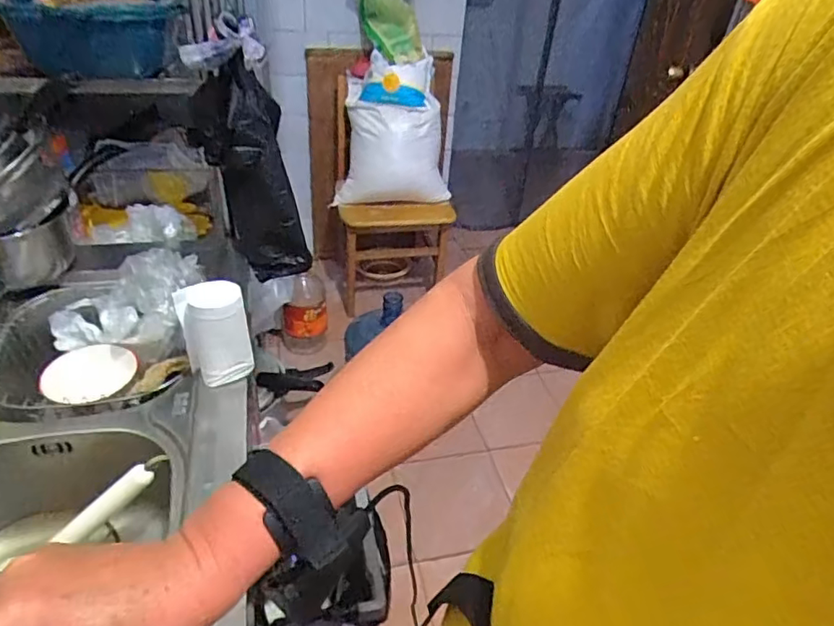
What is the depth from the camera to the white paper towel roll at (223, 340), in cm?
70.1
